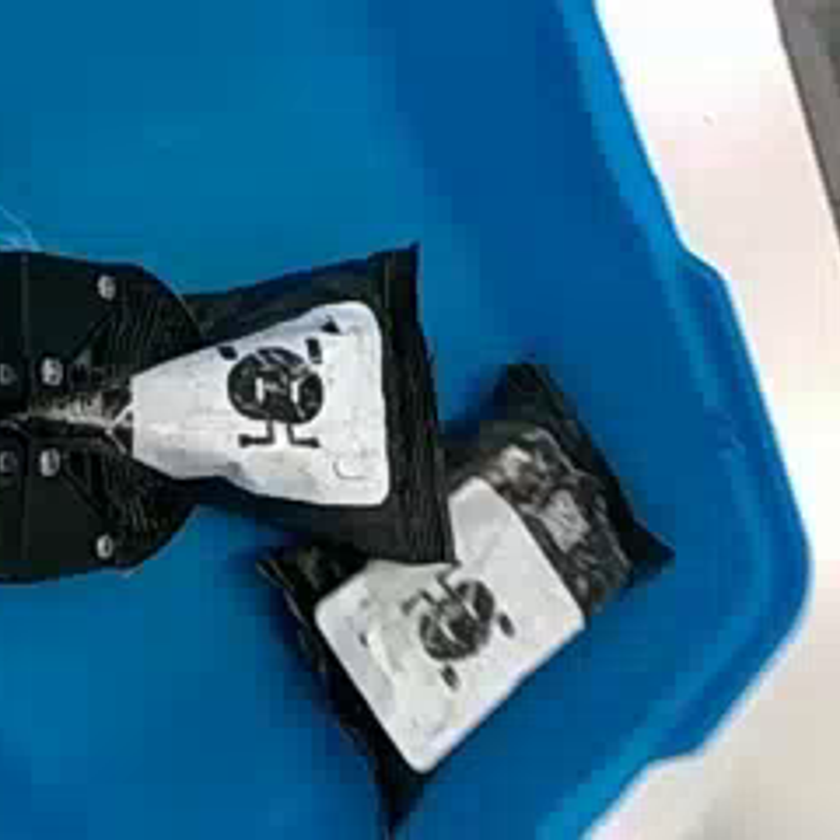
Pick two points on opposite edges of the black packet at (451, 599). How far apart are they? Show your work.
Actual size ≈ 10.9 cm
Edges: (328, 696), (610, 477)
Size in the image = √((610 − 328)² + (696 − 477)²) = 357 px
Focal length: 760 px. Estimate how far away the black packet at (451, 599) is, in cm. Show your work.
Distance = focal length × actual size / size in the image = 760 × 10.9 / 357 = 23.2 cm
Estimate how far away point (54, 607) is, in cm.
19.4
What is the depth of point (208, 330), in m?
0.174
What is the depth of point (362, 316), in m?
0.175
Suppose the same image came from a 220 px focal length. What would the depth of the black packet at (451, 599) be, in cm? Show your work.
Distance = focal length × actual size / size in the image = 220 × 10.9 / 357 = 6.7 cm
